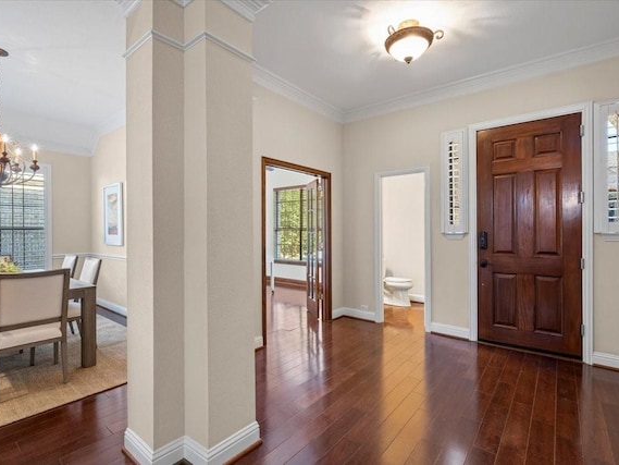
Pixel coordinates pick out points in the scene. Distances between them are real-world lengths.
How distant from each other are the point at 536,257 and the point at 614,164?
103 centimetres

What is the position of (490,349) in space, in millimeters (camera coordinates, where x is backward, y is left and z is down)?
(-3576, -1916, 1239)

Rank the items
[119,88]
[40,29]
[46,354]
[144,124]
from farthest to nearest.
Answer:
[119,88], [46,354], [40,29], [144,124]

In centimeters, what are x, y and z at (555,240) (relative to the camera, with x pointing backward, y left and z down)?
(-333, -242, 8)

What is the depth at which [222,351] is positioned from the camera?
1.78 m

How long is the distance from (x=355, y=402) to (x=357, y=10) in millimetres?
2953

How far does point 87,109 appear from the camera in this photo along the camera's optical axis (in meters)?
4.53

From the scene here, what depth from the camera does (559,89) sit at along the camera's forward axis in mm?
3318

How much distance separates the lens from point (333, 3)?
8.09 ft

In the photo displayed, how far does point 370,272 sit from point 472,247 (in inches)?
53.7

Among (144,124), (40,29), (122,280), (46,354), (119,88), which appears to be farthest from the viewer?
(122,280)

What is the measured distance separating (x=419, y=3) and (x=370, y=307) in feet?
11.4

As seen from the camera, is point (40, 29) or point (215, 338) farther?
point (40, 29)

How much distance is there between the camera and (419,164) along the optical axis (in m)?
4.17

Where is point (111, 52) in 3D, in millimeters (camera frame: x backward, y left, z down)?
(-3110, 1905, -1724)

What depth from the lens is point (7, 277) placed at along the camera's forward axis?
2299 millimetres

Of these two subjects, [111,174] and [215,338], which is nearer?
[215,338]

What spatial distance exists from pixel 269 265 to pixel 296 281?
0.83m

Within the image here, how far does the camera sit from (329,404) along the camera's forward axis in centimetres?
241

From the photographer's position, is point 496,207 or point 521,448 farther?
point 496,207

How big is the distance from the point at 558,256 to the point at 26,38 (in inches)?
209

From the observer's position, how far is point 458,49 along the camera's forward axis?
10.2 ft

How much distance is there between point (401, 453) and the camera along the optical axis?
6.20ft
